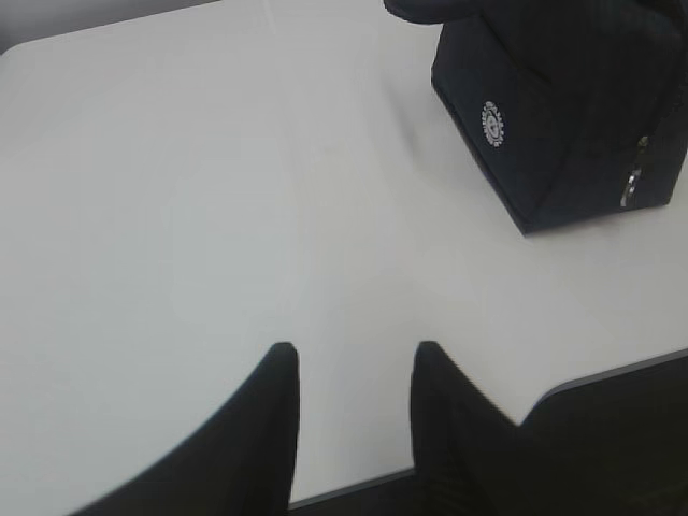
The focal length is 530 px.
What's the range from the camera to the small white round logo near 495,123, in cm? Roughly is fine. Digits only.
42

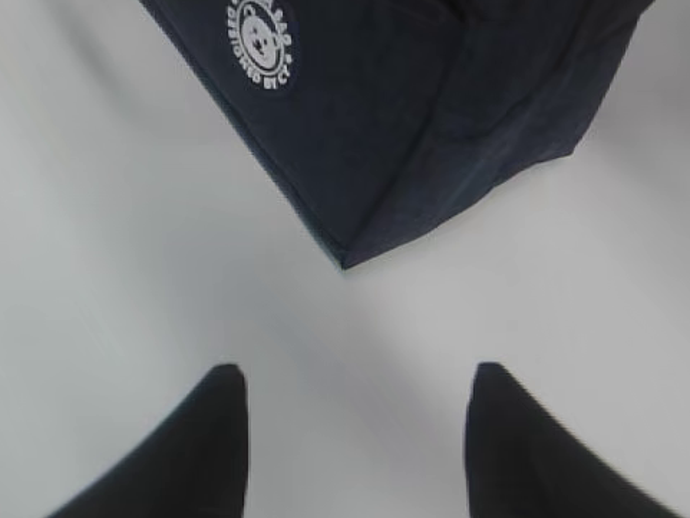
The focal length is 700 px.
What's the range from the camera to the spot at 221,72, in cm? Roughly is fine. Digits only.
29

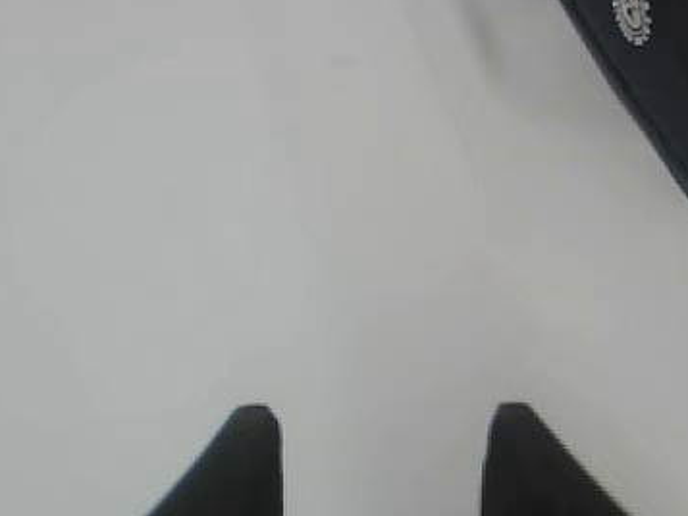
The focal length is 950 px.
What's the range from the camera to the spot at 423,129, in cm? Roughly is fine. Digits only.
46

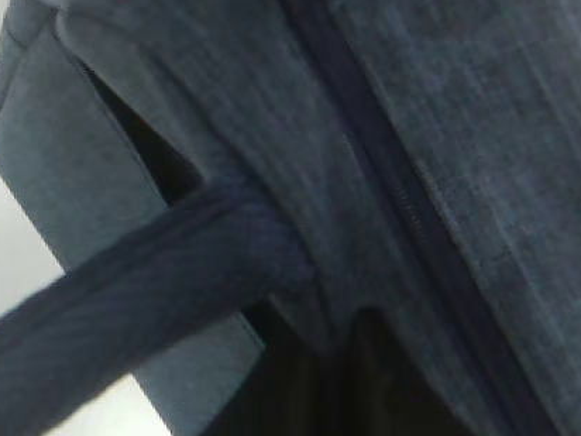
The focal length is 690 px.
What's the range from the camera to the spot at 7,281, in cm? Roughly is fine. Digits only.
27

